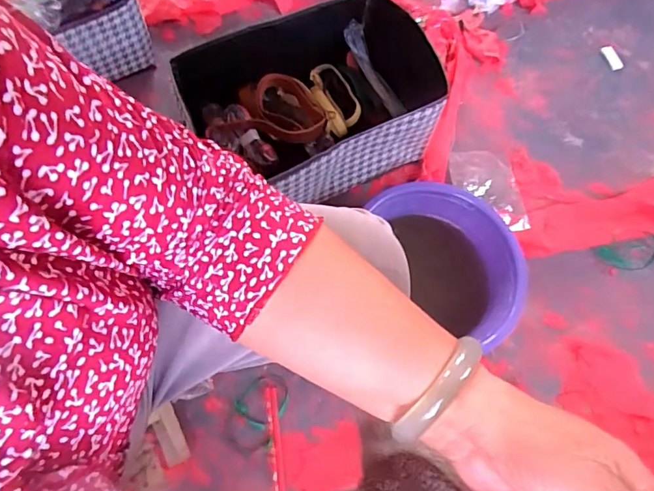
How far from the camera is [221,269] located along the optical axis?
0.30 m

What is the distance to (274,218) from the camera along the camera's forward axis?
306 millimetres

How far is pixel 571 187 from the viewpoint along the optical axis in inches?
38.92

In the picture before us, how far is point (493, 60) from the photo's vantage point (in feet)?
3.53

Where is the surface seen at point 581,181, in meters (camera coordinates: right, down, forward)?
(0.512, -0.131, 0.998)

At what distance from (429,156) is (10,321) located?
0.86 m

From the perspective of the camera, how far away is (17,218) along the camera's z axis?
7.44 inches

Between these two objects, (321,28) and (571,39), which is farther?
(571,39)

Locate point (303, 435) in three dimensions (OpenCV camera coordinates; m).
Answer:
(-0.040, 0.303, 0.783)

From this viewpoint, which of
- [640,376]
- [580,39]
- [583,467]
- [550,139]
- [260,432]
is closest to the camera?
[583,467]

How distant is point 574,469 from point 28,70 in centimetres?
31.0

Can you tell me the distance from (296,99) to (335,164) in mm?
208

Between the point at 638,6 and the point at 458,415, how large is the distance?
1.28 m

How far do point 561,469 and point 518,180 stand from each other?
808 mm

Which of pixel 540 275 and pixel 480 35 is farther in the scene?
pixel 480 35

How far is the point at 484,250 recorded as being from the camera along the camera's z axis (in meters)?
0.86

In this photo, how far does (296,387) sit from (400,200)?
1.190 feet

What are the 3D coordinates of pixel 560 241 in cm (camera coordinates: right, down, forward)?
(43.5, -0.9, 92.9)

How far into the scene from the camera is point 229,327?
12.30 inches

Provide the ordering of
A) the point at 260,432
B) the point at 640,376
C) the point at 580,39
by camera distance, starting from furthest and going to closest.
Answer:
the point at 580,39 → the point at 640,376 → the point at 260,432

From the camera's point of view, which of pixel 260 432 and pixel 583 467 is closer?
pixel 583 467

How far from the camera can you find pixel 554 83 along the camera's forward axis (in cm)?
107.6

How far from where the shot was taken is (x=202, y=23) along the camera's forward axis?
3.482ft
